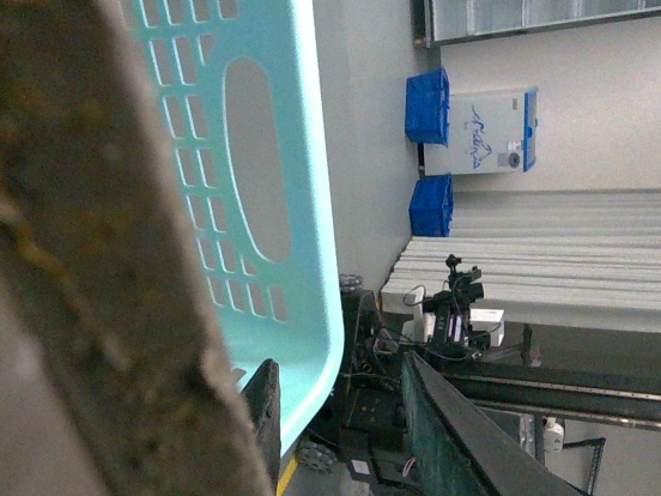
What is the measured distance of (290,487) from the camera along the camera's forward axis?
0.201ft

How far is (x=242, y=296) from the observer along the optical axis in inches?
11.00

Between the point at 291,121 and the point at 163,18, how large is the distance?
0.082 meters

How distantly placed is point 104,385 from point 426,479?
0.187 ft

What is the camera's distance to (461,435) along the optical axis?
0.234 ft

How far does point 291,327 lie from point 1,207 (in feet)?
0.729

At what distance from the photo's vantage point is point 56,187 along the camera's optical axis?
55mm

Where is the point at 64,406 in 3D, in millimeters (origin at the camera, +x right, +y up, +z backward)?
(-31, -19, -55)

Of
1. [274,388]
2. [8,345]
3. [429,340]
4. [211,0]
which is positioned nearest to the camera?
[8,345]

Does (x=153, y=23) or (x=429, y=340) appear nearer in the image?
(x=153, y=23)

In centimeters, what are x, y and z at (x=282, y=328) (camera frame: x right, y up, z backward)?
(-2.8, -4.6, -27.3)

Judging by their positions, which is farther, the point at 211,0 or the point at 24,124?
the point at 211,0

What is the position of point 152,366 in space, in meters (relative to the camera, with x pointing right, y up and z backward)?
(-0.023, -0.015, -0.060)

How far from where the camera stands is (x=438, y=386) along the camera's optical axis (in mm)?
82

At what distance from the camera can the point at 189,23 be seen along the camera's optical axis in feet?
0.725

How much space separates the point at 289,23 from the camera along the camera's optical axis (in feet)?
0.650

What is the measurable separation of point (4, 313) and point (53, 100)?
0.97 inches

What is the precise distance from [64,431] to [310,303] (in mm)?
203

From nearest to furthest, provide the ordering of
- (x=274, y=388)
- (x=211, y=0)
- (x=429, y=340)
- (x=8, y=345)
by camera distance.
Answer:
(x=8, y=345)
(x=274, y=388)
(x=211, y=0)
(x=429, y=340)

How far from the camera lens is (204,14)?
0.707 ft

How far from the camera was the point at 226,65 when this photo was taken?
220 mm

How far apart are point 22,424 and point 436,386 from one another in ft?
0.199

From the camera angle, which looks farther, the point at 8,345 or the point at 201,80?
the point at 201,80
